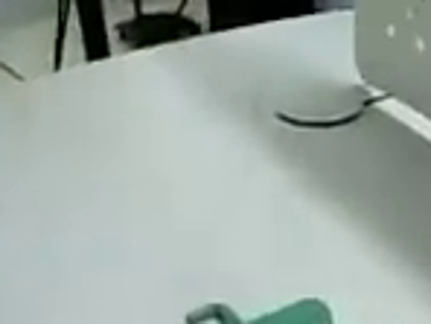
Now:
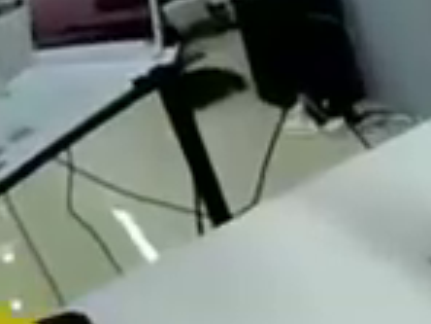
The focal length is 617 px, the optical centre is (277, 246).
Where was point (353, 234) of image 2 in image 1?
[201, 84]
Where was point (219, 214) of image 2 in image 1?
hidden
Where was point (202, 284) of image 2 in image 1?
[16, 115]
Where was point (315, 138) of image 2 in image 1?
hidden
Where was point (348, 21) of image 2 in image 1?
out of view
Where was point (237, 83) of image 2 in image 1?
[196, 33]
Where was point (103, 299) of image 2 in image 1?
out of view
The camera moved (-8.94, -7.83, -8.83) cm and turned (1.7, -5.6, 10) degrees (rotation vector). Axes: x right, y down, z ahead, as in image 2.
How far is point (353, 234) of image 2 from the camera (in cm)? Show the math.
In image 1: (201, 84)
Lens distortion: too large to triangulate
Estimated depth: about 49.0 cm
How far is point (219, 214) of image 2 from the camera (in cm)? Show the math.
In image 1: hidden, so can't triangulate
Estimated depth: about 92.6 cm
